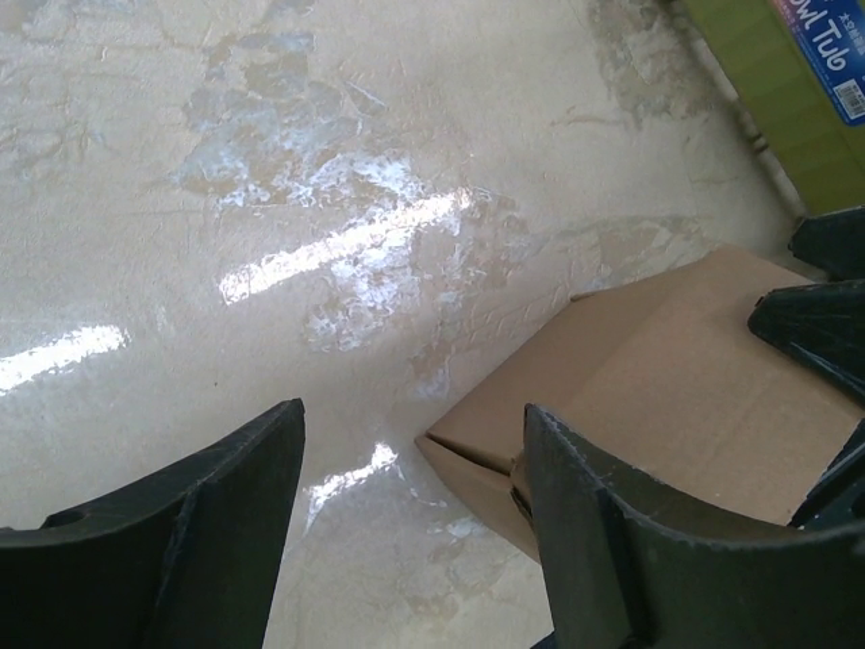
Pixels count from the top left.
**Question:** aligned with the box at [653, 365] within 5 cm?
**Answer:** no

**Question:** Looking at the image, how far left or right of the fingertips is the blue sticker? In centimetres, please.
**Answer:** Best guess: 18 cm to the right.

**Question:** How far should I advance the hand so its fingertips are level with the blue sticker? In centimetres, please.
**Answer:** 17 cm ahead.

